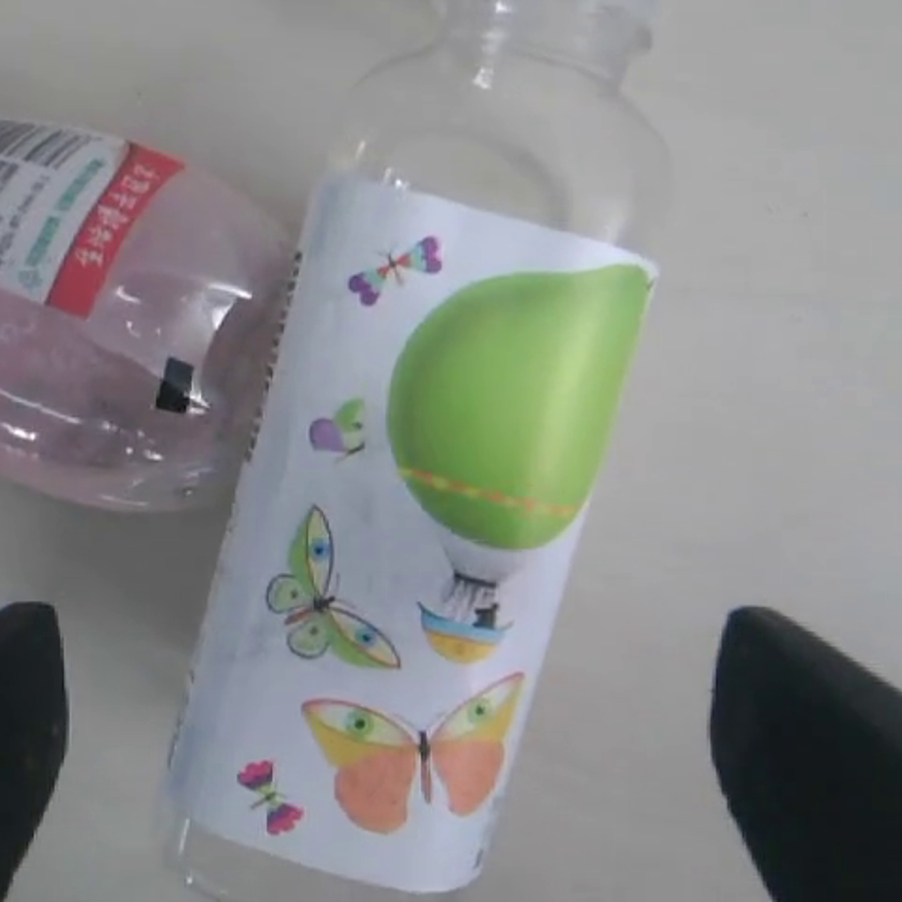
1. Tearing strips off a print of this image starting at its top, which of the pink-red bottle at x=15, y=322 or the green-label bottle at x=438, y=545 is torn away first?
the pink-red bottle
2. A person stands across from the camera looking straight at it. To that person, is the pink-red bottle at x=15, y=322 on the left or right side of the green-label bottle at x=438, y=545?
right
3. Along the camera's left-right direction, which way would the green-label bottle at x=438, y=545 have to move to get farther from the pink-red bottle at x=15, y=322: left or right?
right
